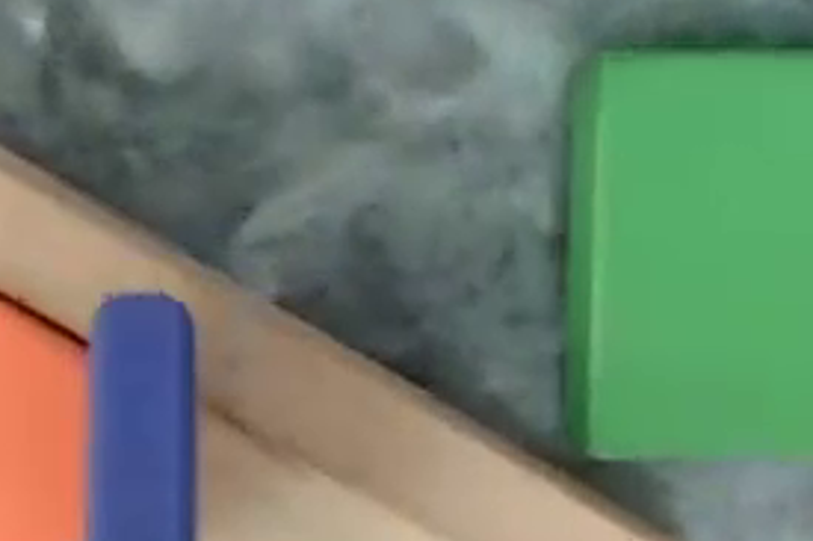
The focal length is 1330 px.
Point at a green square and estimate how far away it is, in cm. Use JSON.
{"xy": [776, 205], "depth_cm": 11.7}
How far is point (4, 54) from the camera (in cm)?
11.9
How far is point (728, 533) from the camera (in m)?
0.136
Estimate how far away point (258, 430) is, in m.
0.128
